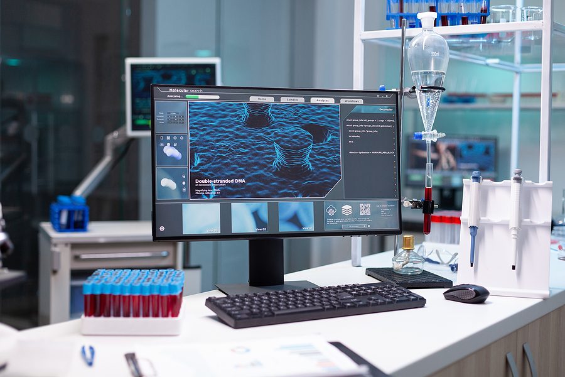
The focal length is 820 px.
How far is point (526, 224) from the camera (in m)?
1.759
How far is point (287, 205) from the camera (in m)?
1.750
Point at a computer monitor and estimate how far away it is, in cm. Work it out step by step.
Location: (274, 168)
Endpoints: (153, 168), (398, 168)
Span in pixels = 398 - 153 = 245 px
Physical span: about 52.6 cm
Distance = focal length * physical span / span in pixels = 820 * 52.6 / 245 = 176.0 cm
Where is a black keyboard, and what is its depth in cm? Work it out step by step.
Location: (311, 303)
Endpoints: (206, 305), (420, 296)
Span in pixels = sqrt((420 - 206)^2 + (305 - 296)^2) = 214 px
Physical span: about 42.2 cm
Distance = focal length * physical span / span in pixels = 820 * 42.2 / 214 = 161.7 cm
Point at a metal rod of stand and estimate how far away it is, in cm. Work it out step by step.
Location: (402, 107)
Endpoints: (396, 254), (403, 18)
Span in pixels = sqrt((403 - 396)^2 + (254 - 18)^2) = 236 px
Physical span: about 56.7 cm
Distance = focal length * physical span / span in pixels = 820 * 56.7 / 236 = 197.0 cm
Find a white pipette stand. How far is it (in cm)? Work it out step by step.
Location: (501, 240)
Endpoints: (507, 295), (508, 180)
Span in pixels = sqrt((508 - 507)^2 + (295 - 180)^2) = 115 px
Physical span: about 24.8 cm
Distance = focal length * physical span / span in pixels = 820 * 24.8 / 115 = 176.8 cm
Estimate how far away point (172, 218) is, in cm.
168.6
